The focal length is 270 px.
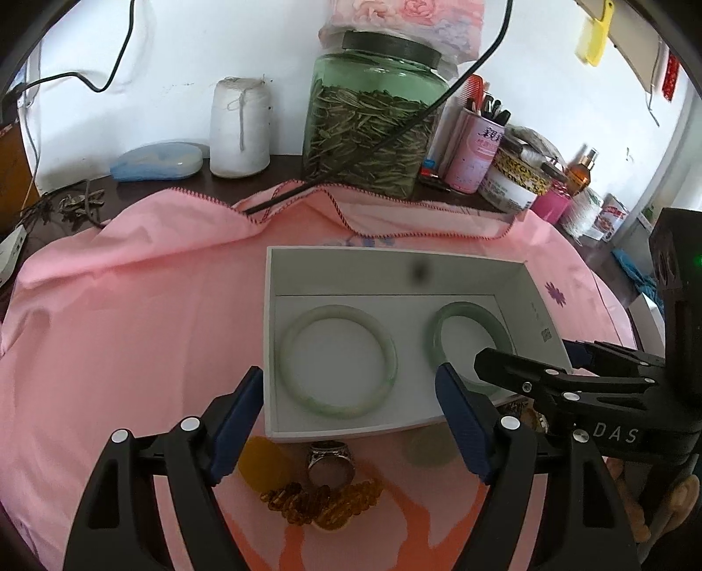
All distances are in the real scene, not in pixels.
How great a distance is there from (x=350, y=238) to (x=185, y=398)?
0.577ft

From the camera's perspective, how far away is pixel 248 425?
0.089 meters

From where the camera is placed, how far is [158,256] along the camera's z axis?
0.570 feet

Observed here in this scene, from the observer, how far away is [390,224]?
238 mm

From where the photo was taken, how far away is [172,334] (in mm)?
144

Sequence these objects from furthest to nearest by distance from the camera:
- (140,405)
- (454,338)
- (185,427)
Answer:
(454,338), (140,405), (185,427)

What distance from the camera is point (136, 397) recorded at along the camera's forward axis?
0.114 meters

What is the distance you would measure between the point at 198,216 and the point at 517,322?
24.8 cm

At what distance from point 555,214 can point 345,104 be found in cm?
40.5

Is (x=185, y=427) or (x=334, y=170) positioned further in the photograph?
(x=334, y=170)

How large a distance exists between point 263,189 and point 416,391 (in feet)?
0.804

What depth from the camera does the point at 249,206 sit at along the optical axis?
18.8 cm

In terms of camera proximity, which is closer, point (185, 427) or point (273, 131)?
point (185, 427)

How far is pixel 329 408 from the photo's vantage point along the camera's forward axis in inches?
5.29

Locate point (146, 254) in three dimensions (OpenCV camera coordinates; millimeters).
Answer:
(-151, -32, 155)

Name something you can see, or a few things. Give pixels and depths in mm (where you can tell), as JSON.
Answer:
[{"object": "white open box", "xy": [397, 266], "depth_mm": 170}, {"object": "green glass jar", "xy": [373, 118]}, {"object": "pink cloth", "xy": [131, 307], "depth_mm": 146}, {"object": "white thread spool", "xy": [239, 127]}, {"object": "silver ring", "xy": [330, 458]}, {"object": "yellow disc", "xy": [261, 461], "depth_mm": 114}]

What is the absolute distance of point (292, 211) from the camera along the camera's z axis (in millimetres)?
226

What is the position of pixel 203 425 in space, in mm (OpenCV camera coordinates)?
(-46, 39, 68)
